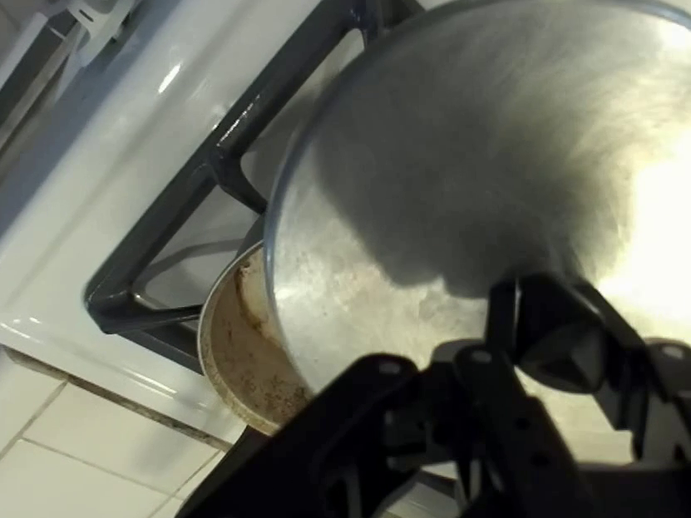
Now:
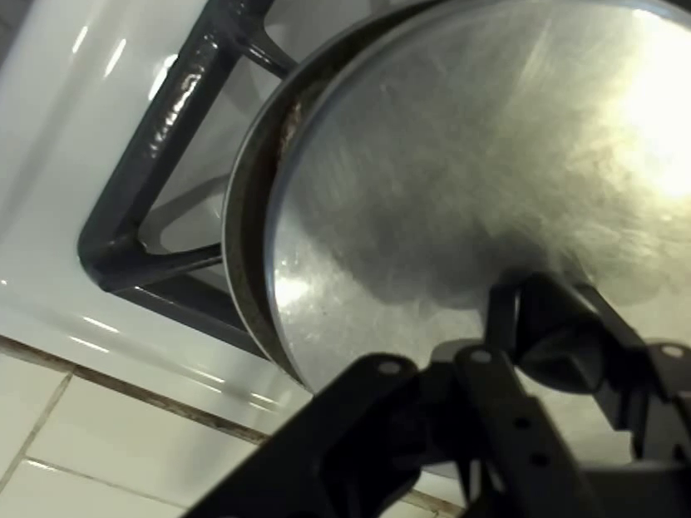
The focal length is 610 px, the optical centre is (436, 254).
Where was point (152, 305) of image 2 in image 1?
[138, 340]
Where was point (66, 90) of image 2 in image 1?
[92, 192]
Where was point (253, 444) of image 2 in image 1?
[200, 441]
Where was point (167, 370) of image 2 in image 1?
[140, 383]
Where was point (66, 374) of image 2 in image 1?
[63, 381]
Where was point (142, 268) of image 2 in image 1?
[135, 318]
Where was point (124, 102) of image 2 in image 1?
[133, 202]
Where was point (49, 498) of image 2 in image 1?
[34, 469]
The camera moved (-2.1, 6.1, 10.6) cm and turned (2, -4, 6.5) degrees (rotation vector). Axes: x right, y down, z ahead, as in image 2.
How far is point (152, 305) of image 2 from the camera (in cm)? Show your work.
In image 1: (138, 340)
Lens distortion: small
With the camera's turn undone = (138, 340) rotated by (-2, 4, -6.5) degrees = (200, 389)
Shift in y = 389 − 305 = 84 px
Pixels from centre = 389 − 254 = 135 px
Depth = (focal length × move down − pixels from centre × move ahead) / shift = (610 × 6.1 − 135 × 10.6) / 84 = (3721 − 1431) / 84 = 2290 / 84 = 27.3 cm
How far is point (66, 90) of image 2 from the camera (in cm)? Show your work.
In image 1: (92, 192)
Lens distortion: small
With the camera's turn undone = (92, 192) rotated by (-2, 4, -6.5) degrees = (143, 251)
Shift in y = 251 − 90 = 161 px
Pixels from centre = 251 − 254 = -3 px
Depth = (focal length × move down − pixels from centre × move ahead) / shift = (610 × 6.1 − (-3) × 10.6) / 161 = (3721 − (-31.8)) / 161 = 3752.8 / 161 = 23.3 cm
